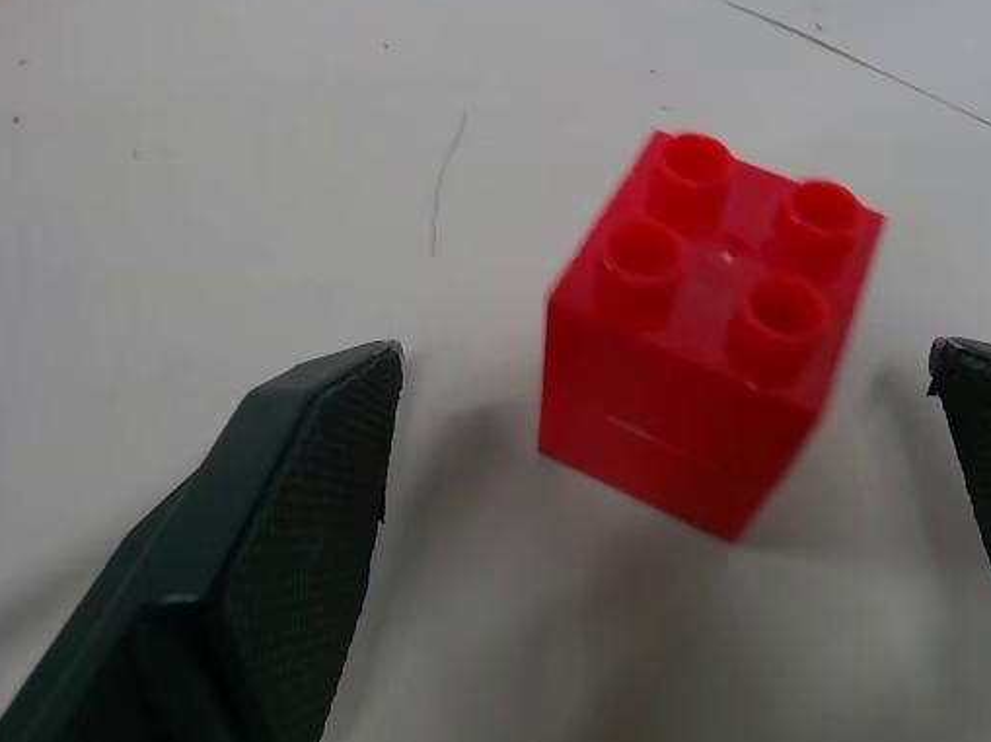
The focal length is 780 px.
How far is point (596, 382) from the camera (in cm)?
8.7
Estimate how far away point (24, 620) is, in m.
0.09
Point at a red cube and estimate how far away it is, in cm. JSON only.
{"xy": [711, 328], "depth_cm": 7.9}
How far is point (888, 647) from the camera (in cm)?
9.2
